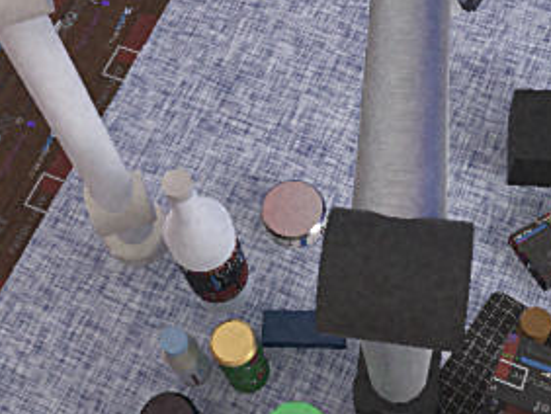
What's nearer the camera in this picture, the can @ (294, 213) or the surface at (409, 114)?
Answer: Out of the can @ (294, 213) and the surface at (409, 114), closest to the camera is the surface at (409, 114).
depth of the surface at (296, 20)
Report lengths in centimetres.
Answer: The scene depth at the surface at (296, 20) is 135.5 cm.
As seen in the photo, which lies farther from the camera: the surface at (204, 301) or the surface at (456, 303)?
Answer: Of the surface at (204, 301) and the surface at (456, 303), the more remote from the camera is the surface at (204, 301).
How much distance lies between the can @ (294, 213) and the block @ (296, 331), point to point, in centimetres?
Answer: Measured point to point, the can @ (294, 213) and the block @ (296, 331) are 15.0 cm apart.
